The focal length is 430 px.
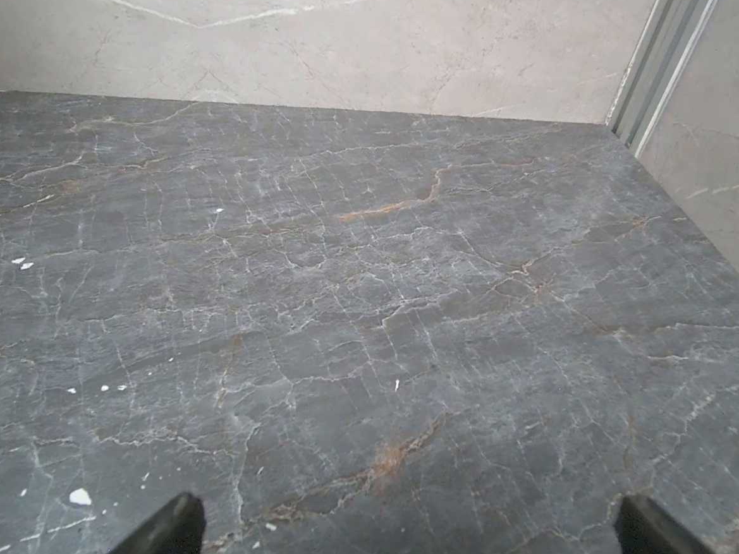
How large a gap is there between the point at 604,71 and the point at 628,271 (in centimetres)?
23.0

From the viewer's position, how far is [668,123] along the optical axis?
399 mm

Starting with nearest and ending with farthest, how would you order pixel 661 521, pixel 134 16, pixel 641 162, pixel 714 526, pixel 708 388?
pixel 661 521, pixel 714 526, pixel 708 388, pixel 134 16, pixel 641 162

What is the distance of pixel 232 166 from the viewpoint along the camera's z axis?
34.6 centimetres

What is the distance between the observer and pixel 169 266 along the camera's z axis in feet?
0.884

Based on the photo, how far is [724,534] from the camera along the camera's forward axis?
0.169 meters

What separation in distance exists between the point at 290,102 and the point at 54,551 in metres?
0.357

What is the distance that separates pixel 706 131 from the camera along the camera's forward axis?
14.13 inches

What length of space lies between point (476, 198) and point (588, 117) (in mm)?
205

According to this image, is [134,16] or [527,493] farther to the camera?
[134,16]

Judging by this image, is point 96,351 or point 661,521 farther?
point 96,351

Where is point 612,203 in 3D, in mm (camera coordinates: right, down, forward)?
(206, -58, 337)

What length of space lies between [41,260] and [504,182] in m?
0.319

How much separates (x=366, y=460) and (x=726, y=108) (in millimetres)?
411

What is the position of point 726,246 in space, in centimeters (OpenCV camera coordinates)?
(30.2, -2.4, 32.6)

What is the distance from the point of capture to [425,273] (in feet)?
0.892

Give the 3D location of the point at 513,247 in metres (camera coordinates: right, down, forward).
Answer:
(0.103, -0.019, 0.292)

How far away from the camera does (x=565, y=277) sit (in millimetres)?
274

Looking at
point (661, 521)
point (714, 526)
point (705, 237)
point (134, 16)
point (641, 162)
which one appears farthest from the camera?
point (641, 162)

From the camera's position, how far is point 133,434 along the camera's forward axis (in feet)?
0.653

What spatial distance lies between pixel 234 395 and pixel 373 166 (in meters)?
0.211

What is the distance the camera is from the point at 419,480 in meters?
0.185

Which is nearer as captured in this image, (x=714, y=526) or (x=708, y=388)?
(x=714, y=526)
